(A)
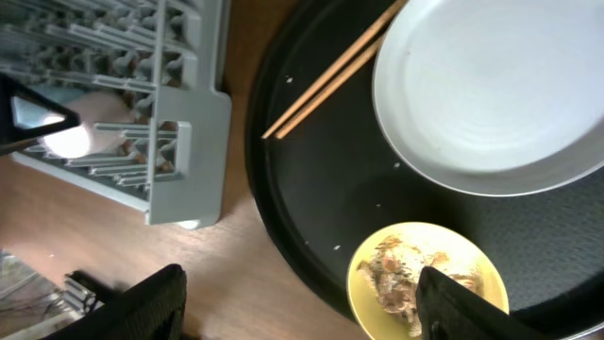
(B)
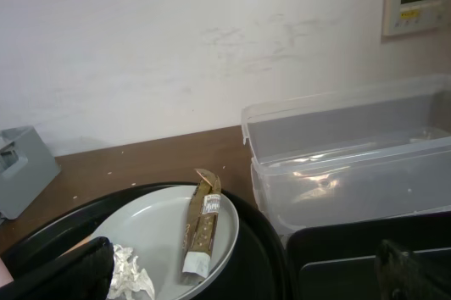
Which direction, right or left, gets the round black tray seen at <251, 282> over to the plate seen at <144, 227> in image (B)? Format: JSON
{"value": "left"}
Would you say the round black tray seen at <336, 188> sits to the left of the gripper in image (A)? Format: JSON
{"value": false}
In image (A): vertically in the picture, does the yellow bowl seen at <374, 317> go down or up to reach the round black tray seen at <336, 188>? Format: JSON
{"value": "up"}
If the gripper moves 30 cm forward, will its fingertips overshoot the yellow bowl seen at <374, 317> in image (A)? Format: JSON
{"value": true}
